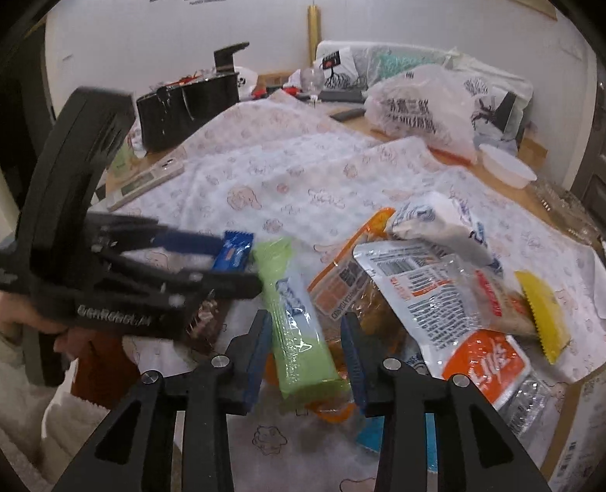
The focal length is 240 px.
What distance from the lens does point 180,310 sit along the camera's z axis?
9.3cm

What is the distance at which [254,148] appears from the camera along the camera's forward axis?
0.383 meters

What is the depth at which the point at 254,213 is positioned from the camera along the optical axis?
0.808ft

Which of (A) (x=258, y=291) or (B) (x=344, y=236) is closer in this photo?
(A) (x=258, y=291)

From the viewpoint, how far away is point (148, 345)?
5.52 inches

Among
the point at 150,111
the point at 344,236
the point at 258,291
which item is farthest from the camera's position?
the point at 150,111

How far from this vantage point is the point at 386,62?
1191mm

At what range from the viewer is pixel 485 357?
0.084m

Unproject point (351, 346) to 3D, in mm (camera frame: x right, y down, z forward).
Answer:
(20, 40, 89)

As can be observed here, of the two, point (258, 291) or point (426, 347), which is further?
point (258, 291)

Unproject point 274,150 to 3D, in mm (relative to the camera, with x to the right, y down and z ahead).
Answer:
(-47, -156, 366)

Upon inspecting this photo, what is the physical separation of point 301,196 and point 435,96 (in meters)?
0.299

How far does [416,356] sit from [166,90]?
57.6 centimetres

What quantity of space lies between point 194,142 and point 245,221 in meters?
0.271

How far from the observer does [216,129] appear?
388 mm

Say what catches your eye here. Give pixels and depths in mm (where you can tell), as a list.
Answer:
- white printed bag (432, 300): 113 mm
- white bowl (505, 169)
- orange-edged pouch (343, 281): 156 mm
- white-and-blue packet (439, 223): 140 mm
- black pot (184, 107): 431 mm
- kitchen scale (145, 184): 312 mm

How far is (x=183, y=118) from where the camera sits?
0.443 metres

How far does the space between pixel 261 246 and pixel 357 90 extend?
179.6cm
